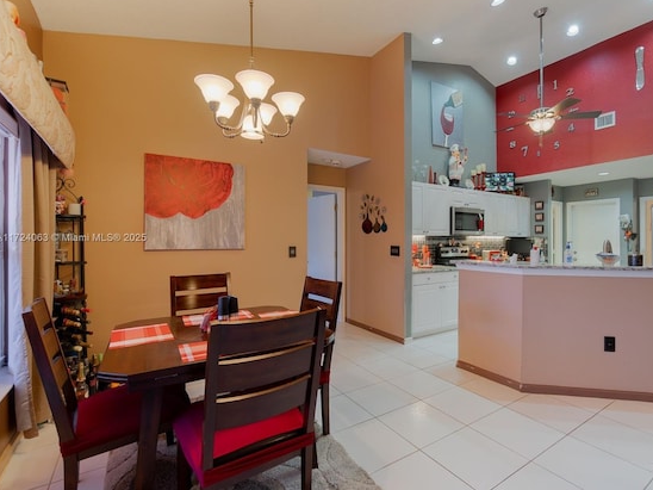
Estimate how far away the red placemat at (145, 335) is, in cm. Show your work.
Endpoints: (109, 339), (171, 330)
Physical span ≈ 35.3 cm
Span in the image = √((171 − 109)² + (339 − 330)²) = 63 px
Focal length ≈ 340 px
Depth = focal length × physical span ÷ span in the image = 340 × 35.3 ÷ 63 = 190.5 cm
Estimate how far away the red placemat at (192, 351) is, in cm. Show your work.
Endpoints: (178, 350), (207, 350)
Physical span ≈ 13.6 cm
Span in the image = 207 − 178 = 29 px
Depth = focal length × physical span ÷ span in the image = 340 × 13.6 ÷ 29 = 159.4 cm
